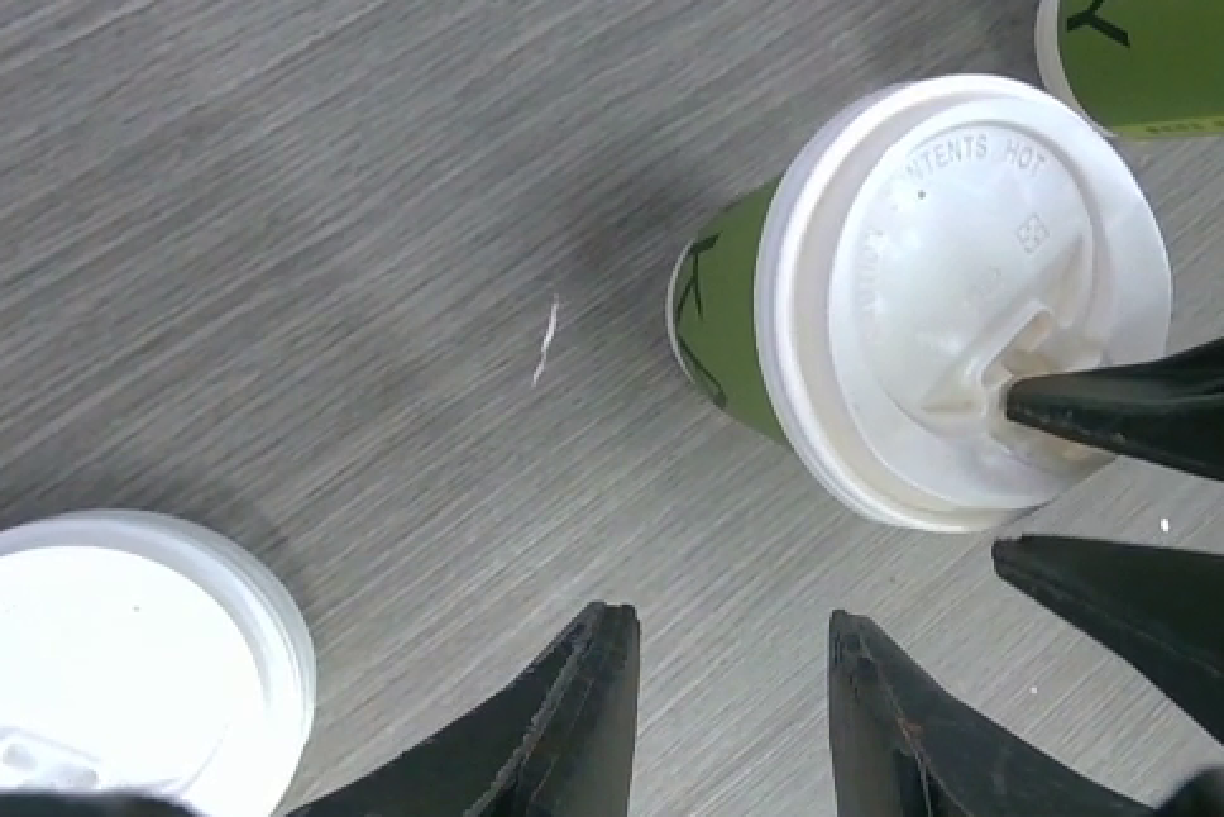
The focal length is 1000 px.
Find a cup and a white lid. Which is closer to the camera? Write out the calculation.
Cup: pixel (959, 244), depth ≈ 18.2 cm
White lid: pixel (122, 653), depth ≈ 21.1 cm
Comparison: 18.2 < 21.1
Closer: cup
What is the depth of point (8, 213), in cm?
22.1
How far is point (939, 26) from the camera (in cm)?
30.1
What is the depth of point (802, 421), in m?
0.185
